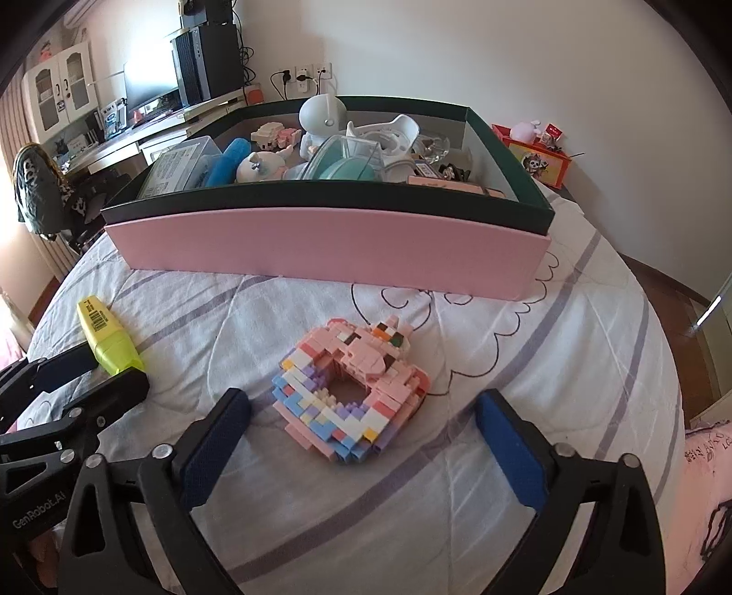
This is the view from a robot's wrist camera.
width of the brick toy at pixel (341, 350)? Round it. 5 centimetres
Which is the more distant of the highlighter at pixel (123, 358) and the red box at pixel (547, 166)? the red box
What is the direct line distance between the red box at pixel (547, 166) and the brick toy at pixel (341, 350)? Round it. 122 centimetres
